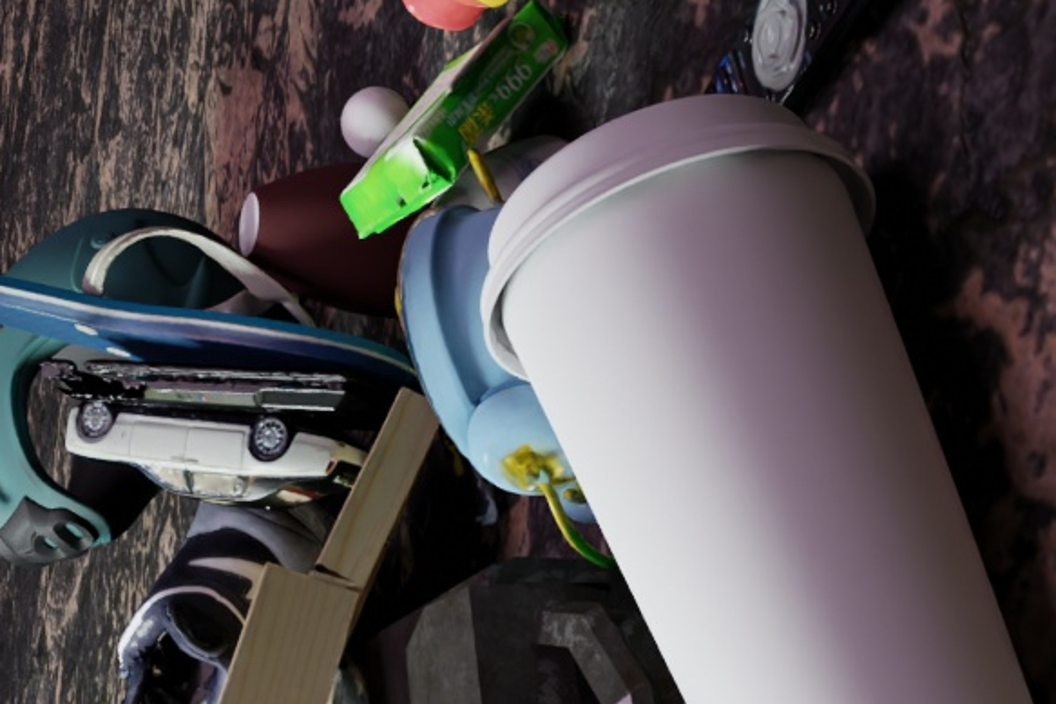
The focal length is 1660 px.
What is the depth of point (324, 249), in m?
0.892
